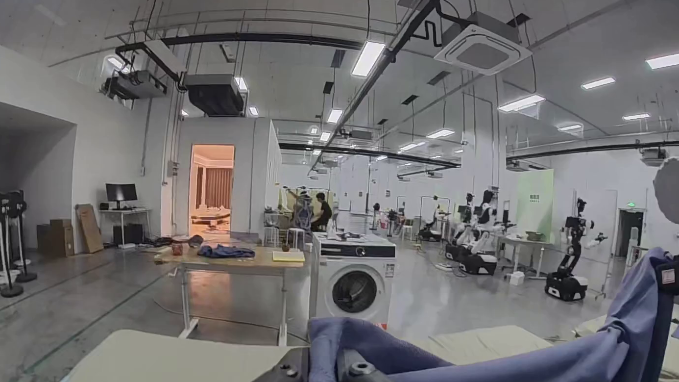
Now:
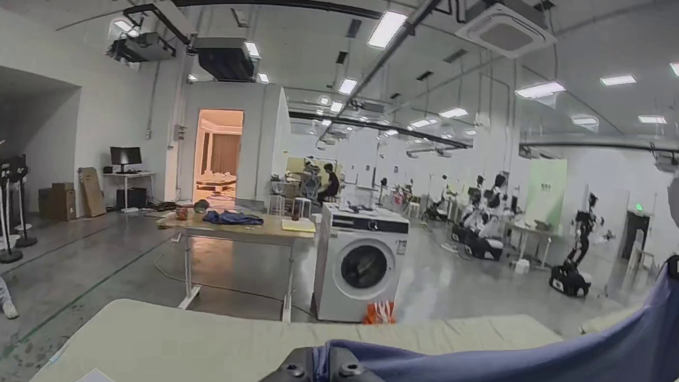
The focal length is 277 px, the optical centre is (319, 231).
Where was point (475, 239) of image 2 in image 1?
[468, 255]
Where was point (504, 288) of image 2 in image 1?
[500, 301]
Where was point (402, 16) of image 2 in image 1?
[381, 44]
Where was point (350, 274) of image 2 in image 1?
[343, 300]
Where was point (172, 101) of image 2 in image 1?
[165, 138]
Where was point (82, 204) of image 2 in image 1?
[80, 240]
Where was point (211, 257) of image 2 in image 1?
[208, 290]
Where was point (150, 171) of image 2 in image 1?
[146, 207]
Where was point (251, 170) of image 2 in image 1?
[245, 203]
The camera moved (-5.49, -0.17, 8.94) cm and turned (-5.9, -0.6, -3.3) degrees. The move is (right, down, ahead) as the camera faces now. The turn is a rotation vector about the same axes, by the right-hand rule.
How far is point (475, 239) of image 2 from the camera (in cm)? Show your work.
Match in image 1: (468, 255)
Lens distortion: too large to triangulate
Depth: about 456.5 cm
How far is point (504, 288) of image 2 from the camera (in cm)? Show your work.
Match in image 1: (500, 301)
Lens distortion: too large to triangulate
Depth: about 317.8 cm
